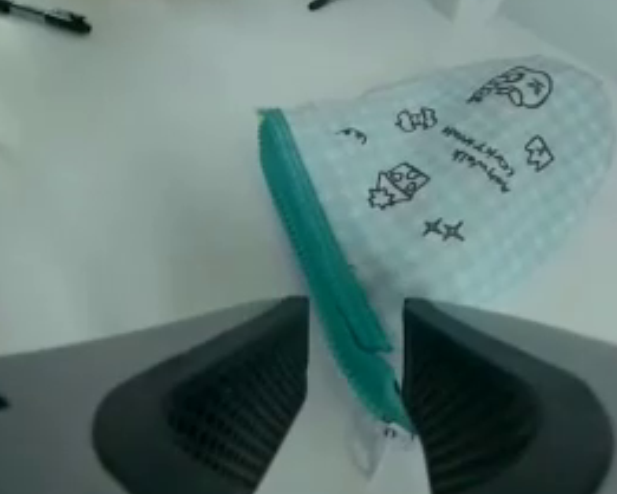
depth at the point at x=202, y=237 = 16 centimeters
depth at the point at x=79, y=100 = 20 centimeters
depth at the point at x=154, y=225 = 16 centimeters
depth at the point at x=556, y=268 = 18 centimeters
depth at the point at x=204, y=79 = 22 centimeters
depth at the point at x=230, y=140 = 19 centimeters
